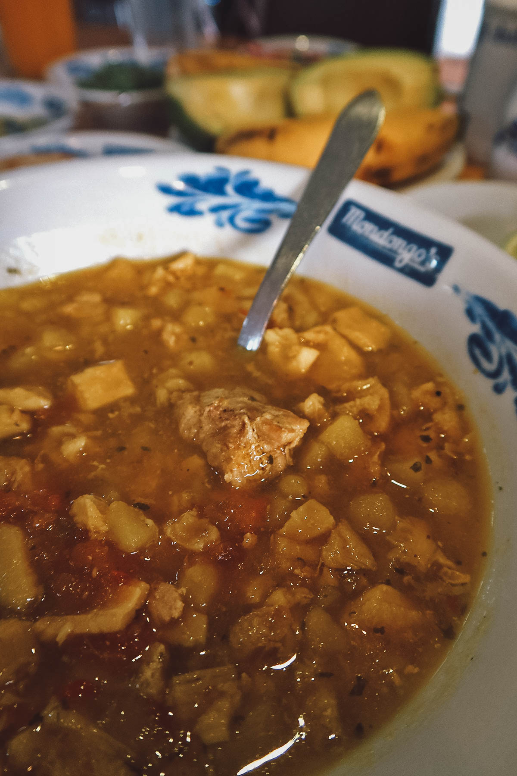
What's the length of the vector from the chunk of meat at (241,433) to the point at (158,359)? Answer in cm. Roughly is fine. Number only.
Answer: 6
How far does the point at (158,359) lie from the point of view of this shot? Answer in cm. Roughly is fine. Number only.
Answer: 28
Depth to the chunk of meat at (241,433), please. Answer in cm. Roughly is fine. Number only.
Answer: 25
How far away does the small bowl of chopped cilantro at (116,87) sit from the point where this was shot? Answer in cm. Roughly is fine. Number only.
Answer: 50
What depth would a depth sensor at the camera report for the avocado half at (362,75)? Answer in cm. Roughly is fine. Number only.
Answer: 45
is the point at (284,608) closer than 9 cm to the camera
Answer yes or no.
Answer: no
